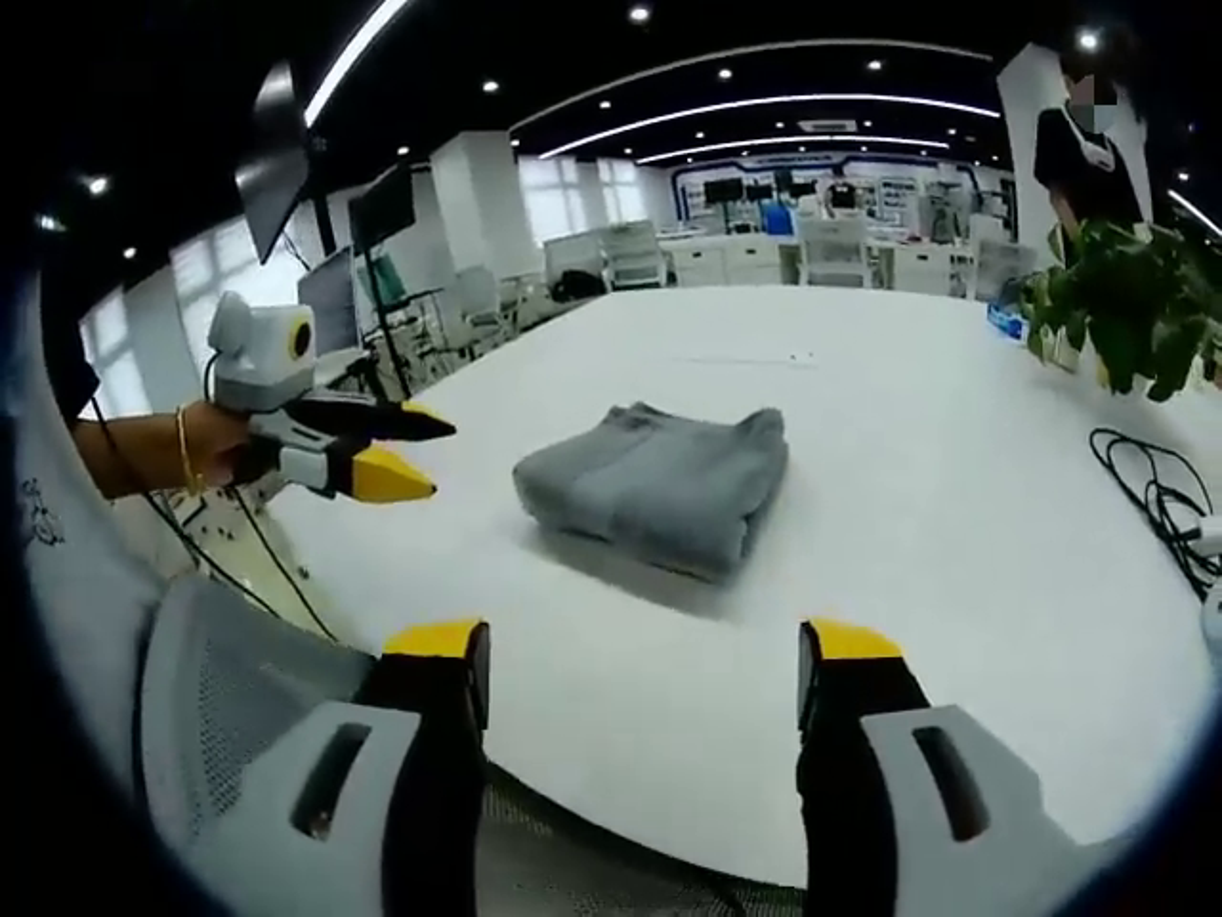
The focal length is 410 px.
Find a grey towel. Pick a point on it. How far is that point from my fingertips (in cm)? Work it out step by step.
Where the fingertips would meet: pixel (665, 611), depth ≈ 12.8 cm
Grey towel: pixel (673, 488), depth ≈ 27.9 cm
Ahead = object depth - fingertip depth = 27.9 - 12.8 = 15.1 cm
Right of the fingertips ≈ 1.7 cm
Down from the fingertips ≈ -2.6 cm
Distance = √(ahead² + right² + down²) = √(15.1² + 1.7² + (-2.6)²) = 15.4 cm
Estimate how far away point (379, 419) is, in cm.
24.4
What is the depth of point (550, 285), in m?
2.95
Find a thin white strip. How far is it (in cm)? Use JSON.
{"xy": [548, 153], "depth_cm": 487.8}
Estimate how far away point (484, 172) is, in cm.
361.2
